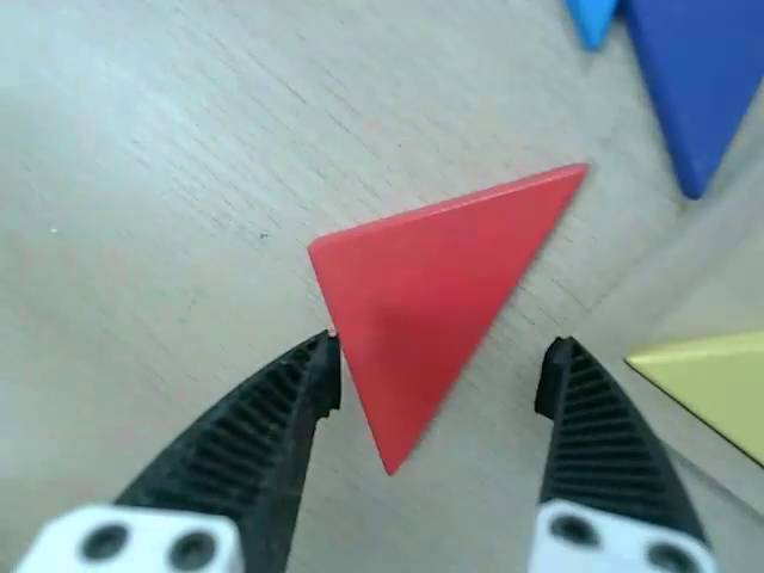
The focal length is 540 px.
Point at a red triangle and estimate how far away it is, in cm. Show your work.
Pixel: (418, 281)
Edges: (347, 230), (491, 321)
Size in the image = sqrt((491 - 347)**2 + (321 - 230)**2) = 170 px
True size ~ 4.4 cm
Depth = focal length * true size / size in the image = 540 * 4.4 / 170 = 14.0 cm
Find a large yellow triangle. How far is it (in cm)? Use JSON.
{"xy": [712, 375], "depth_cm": 13.3}
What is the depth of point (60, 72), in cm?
13.3
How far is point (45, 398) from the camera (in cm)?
16.1
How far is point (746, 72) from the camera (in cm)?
11.6
